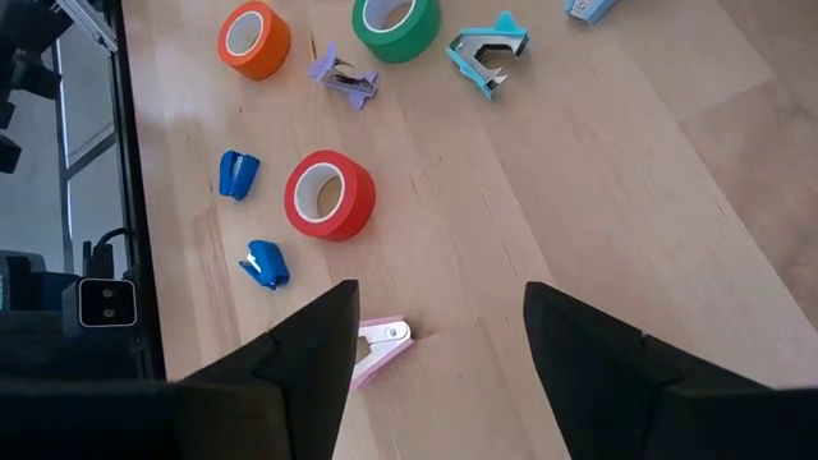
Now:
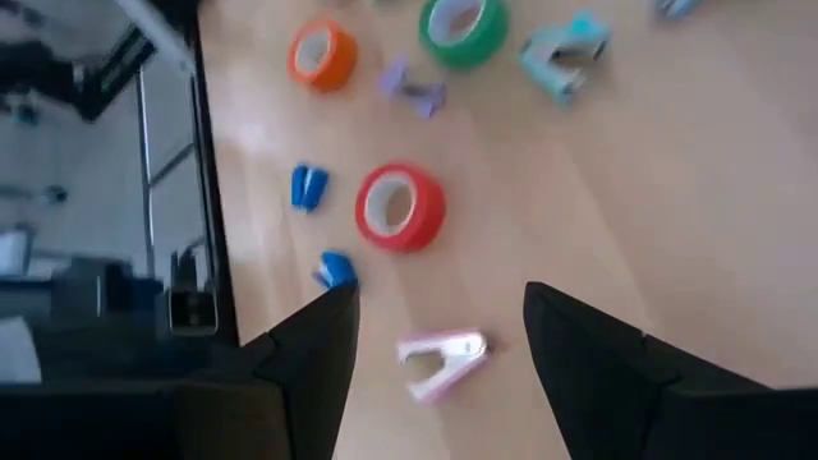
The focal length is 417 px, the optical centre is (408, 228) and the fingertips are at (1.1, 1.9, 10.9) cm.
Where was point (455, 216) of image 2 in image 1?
[384, 206]
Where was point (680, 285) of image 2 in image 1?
[589, 273]
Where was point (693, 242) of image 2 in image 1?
[601, 233]
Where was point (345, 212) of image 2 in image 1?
[274, 201]
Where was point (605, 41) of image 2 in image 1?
[525, 40]
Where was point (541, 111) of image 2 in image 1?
[467, 106]
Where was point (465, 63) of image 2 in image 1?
[398, 55]
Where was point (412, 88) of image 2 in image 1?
[344, 77]
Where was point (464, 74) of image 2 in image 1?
[397, 67]
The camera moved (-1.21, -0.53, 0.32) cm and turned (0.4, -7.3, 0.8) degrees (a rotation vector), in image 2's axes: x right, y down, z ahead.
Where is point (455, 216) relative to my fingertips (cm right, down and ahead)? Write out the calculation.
In image 1: (384, 206)
Lens distortion: small
Without the rotation = (384, 206) rotated by (-0.4, 7.3, -0.8) degrees = (437, 209)
Shift in x = 437 - 455 = -18 px
Pixels from centre = 437 - 408 = 29 px
Depth = (focal length * move right - pixels from centre * move ahead) / shift = (417 * (-1.21) - 29 * 0.32) / (-18) = (-504.57 - 9.28) / (-18) = -513.85 / (-18) = 28.5 cm
Right of the camera = (x - centre x) * depth / focal length = (455 - 408) * 28.5 / 417 = 3.2 cm
Down from the camera = (y - centre y) * depth / focal length = (216 - 228) * 28.5 / 417 = -0.8 cm
Offset = (right, down, depth) - fingertips = (3.2, -0.8, 28.5) - (1.1, 1.9, 10.9) = (2.1, -2.7, 17.6) cm
Between the fingers? no
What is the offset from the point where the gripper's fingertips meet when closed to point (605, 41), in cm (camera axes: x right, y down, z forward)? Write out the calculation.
In image 1: (525, 40)
Lens distortion: small
Without the rotation = (525, 40) rotated by (-0.4, 7.3, -0.8) degrees = (581, 33)
Shift in x = 581 - 605 = -24 px
Pixels from centre = 581 - 408 = 173 px
Depth = (focal length * move right - pixels from centre * move ahead) / shift = (417 * (-1.21) - 173 * 0.32) / (-24) = (-504.57 - 55.36) / (-24) = -559.93 / (-24) = 23.3 cm
Right of the camera = (x - centre x) * depth / focal length = (605 - 408) * 23.3 / 417 = 11.0 cm
Down from the camera = (y - centre y) * depth / focal length = (41 - 228) * 23.3 / 417 = -10.4 cm
Offset = (right, down, depth) - fingertips = (11.0, -10.4, 23.3) - (1.1, 1.9, 10.9) = (9.9, -12.3, 12.4) cm
Between the fingers? no
